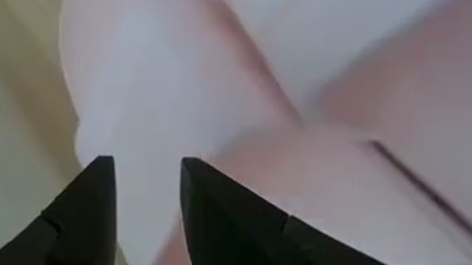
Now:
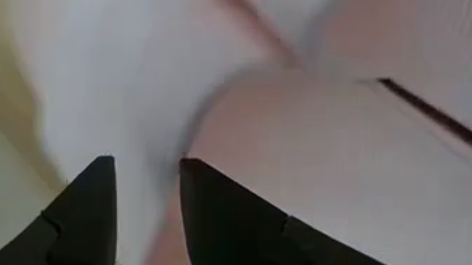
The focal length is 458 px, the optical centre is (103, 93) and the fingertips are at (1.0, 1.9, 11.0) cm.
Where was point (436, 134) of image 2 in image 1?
[411, 196]
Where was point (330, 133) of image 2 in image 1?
[323, 182]
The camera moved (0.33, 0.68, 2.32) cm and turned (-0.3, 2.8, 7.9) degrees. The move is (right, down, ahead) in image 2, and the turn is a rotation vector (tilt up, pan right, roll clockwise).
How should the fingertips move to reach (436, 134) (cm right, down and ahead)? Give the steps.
Match in image 1: (411, 196)
Lens distortion: small
Corrected for the turn = (411, 196) rotated by (0.3, -2.8, -7.9) degrees = (390, 150)
Parallax in x = 390 − 436 = -46 px
Pixels from centre = 390 − 103 = 287 px
Depth = (focal length × move right − pixels from centre × move ahead) ÷ parallax = (458 × 0.33 − 287 × 2.32) ÷ (-46) = (151.14 − 665.84) ÷ (-46) = -514.7 ÷ (-46) = 11.2 cm
Right of the camera = (x − centre x) × depth ÷ focal length = (436 − 103) × 11.2 ÷ 458 = 8.1 cm
Down from the camera = (y − centre y) × depth ÷ focal length = (134 − 93) × 11.2 ÷ 458 = 1.0 cm
From the fingertips = (right, down, depth) − fingertips = (8.1, 1.0, 11.2) − (1.0, 1.9, 11.0) = (7.1, -0.9, 0.2) cm
Between the fingers? no
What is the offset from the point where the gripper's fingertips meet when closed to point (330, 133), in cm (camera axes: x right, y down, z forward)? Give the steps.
Match in image 1: (323, 182)
Lens distortion: small
Corrected for the turn = (323, 182) rotated by (0.3, -2.8, -7.9) degrees = (306, 149)
Parallax in x = 306 − 330 = -24 px
Pixels from centre = 306 − 103 = 203 px
Depth = (focal length × move right − pixels from centre × move ahead) ÷ parallax = (458 × 0.33 − 203 × 2.32) ÷ (-24) = (151.14 − 470.96) ÷ (-24) = -319.82 ÷ (-24) = 13.3 cm
Right of the camera = (x − centre x) × depth ÷ focal length = (330 − 103) × 13.3 ÷ 458 = 6.6 cm
Down from the camera = (y − centre y) × depth ÷ focal length = (133 − 93) × 13.3 ÷ 458 = 1.2 cm
From the fingertips = (right, down, depth) − fingertips = (6.6, 1.2, 13.3) − (1.0, 1.9, 11.0) = (5.6, -0.7, 2.3) cm
Between the fingers? no
